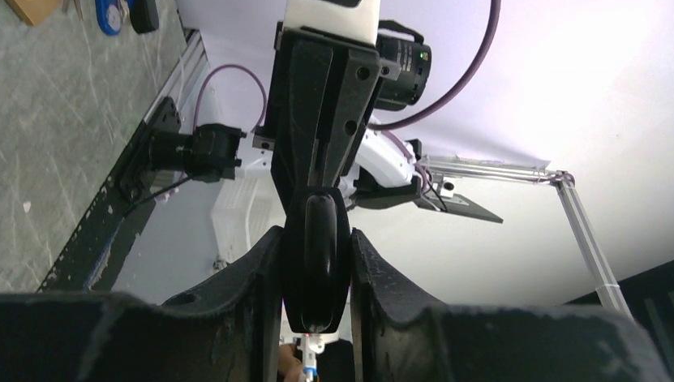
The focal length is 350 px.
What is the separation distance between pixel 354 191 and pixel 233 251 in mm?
493

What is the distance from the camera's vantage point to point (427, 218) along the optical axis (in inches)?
60.28

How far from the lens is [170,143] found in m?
0.534

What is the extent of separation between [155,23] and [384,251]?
1534 mm

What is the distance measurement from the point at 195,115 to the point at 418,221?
43.28 inches

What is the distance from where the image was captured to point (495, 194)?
1.267m

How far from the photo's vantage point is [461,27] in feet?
2.157

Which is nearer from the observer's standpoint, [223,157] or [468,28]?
[223,157]

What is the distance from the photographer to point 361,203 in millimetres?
575

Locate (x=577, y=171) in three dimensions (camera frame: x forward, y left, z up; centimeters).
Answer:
(114.5, -78.9, 6.4)

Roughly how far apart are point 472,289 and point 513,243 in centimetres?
60.2

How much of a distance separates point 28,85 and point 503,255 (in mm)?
1861

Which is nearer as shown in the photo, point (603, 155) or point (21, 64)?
point (21, 64)

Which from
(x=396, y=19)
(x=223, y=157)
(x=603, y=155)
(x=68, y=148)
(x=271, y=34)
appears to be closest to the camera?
(x=68, y=148)

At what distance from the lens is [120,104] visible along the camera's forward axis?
18.90 inches

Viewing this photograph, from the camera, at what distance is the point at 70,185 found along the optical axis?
40.0 centimetres

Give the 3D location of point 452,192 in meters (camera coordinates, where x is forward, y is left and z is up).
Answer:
(0.958, -0.314, -0.005)

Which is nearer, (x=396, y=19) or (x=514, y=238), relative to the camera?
(x=396, y=19)

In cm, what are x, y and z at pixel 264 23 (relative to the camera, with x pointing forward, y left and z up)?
(68.7, 14.4, 32.9)

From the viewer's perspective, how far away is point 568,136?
861mm

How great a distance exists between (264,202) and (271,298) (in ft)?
3.653

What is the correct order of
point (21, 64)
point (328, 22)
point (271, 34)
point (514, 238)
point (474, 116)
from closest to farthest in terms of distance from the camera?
point (328, 22)
point (21, 64)
point (271, 34)
point (474, 116)
point (514, 238)

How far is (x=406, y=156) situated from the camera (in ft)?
1.704
